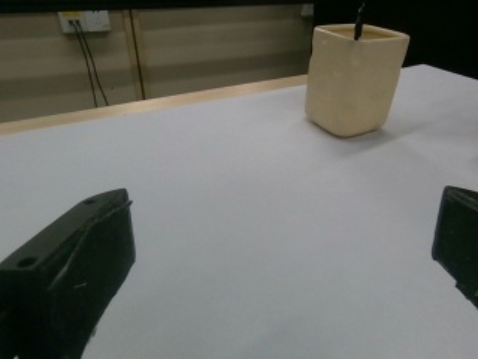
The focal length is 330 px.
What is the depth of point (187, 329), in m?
0.179
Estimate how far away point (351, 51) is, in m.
0.317
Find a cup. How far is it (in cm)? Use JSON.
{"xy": [354, 65], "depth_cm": 32.2}
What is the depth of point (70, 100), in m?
1.330
